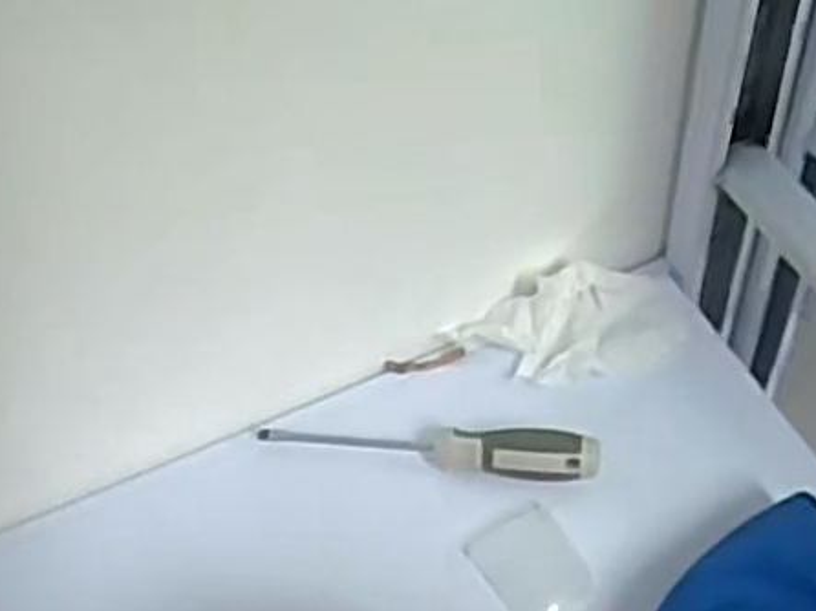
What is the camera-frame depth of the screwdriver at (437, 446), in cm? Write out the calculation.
Edge pixels: (258, 440), (596, 440)
Physical size parallel to the image plane ≈ 18.4 cm
Size in the image = 596 - 258 = 338 px
Focal length ≈ 1200 px
Depth = focal length × physical size / size in the image = 1200 × 18.4 / 338 = 65.3 cm
